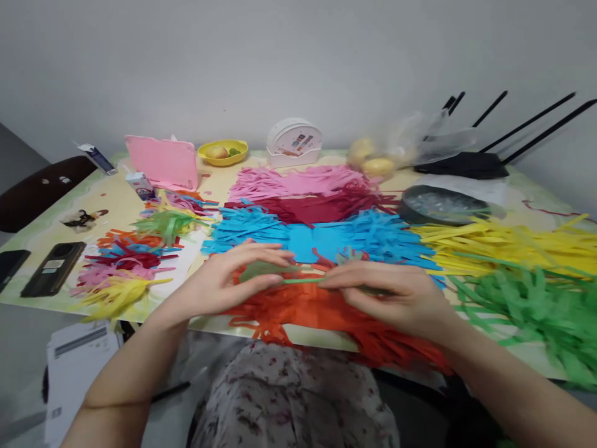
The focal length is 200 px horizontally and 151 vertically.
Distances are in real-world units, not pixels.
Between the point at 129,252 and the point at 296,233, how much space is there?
15.00 inches

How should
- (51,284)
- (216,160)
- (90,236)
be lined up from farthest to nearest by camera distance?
(216,160), (90,236), (51,284)

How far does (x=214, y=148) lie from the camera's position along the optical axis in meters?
0.65

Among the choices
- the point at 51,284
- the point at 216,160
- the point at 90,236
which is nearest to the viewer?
the point at 51,284

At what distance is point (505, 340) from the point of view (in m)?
0.43

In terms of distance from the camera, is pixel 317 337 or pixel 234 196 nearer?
pixel 317 337

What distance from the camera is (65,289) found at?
0.30 metres

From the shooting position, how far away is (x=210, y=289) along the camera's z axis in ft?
0.57

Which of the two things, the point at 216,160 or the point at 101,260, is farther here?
the point at 216,160

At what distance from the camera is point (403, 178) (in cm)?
72.9

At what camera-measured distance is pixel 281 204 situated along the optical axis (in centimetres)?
56.5

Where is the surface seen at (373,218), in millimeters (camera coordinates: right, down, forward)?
(154, -16, 506)

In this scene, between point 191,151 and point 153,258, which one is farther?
point 191,151

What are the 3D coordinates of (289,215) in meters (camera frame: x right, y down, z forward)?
(-0.026, -0.027, 0.519)

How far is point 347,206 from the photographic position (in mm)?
561

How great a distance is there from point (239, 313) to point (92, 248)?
430 millimetres

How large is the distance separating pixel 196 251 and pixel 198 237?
0.05m

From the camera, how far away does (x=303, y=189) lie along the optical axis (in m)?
0.61

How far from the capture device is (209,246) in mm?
435

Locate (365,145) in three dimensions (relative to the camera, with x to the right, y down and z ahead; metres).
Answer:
(0.186, -0.316, 0.688)

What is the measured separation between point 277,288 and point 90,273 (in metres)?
0.41

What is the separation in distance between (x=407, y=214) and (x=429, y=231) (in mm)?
69

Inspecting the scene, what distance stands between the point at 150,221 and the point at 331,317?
1.568 feet
